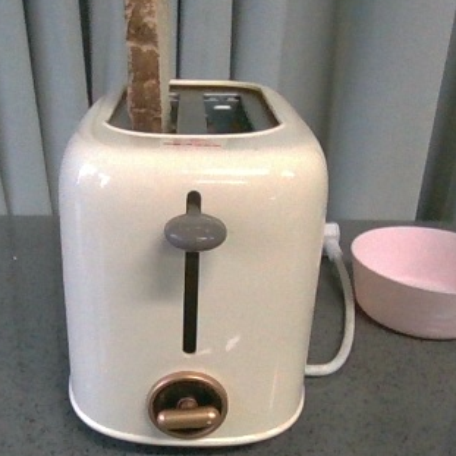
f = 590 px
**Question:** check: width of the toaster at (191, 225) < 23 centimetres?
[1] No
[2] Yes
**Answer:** 2

